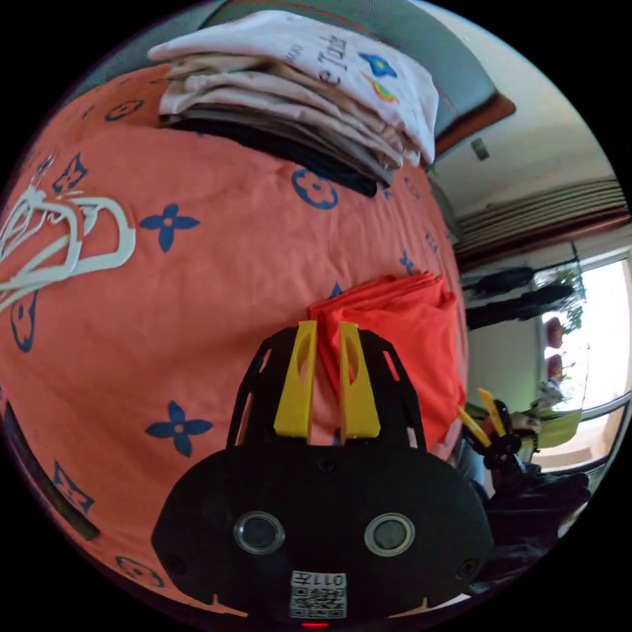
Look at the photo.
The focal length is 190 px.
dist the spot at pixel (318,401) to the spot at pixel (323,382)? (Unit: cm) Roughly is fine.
2 cm
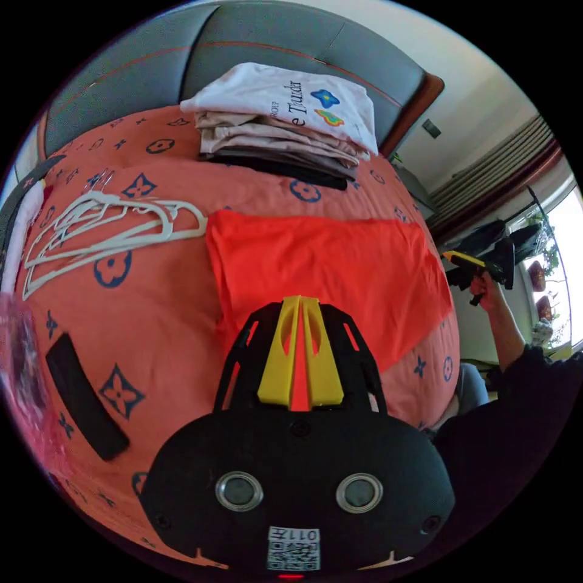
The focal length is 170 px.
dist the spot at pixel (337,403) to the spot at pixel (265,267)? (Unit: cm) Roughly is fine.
17 cm
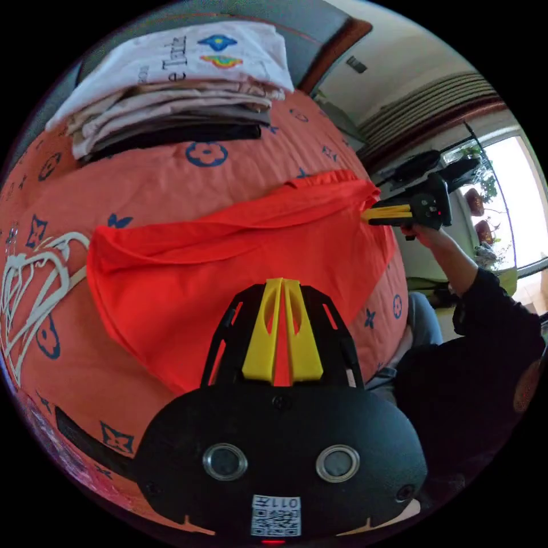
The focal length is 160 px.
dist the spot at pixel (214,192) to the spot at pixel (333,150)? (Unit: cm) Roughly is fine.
41 cm
